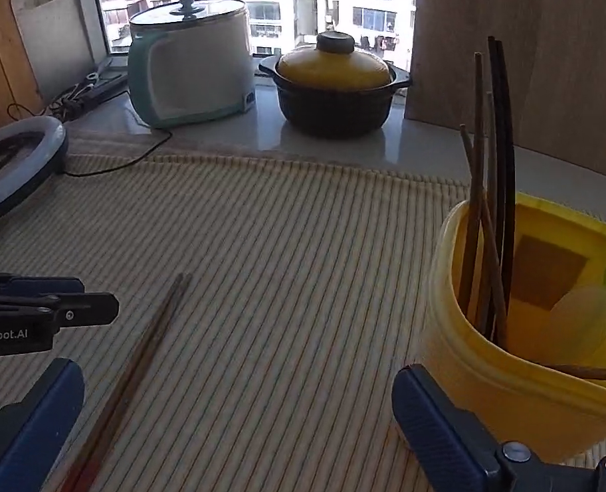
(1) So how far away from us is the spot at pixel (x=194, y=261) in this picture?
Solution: Roughly 35.2 centimeters
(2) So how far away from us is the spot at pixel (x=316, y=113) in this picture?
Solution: Roughly 48.4 centimeters
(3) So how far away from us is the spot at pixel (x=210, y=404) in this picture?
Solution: Roughly 25.9 centimeters
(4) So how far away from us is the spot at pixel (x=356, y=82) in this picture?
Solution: Roughly 46.0 centimeters
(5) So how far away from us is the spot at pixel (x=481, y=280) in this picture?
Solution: Roughly 20.7 centimeters
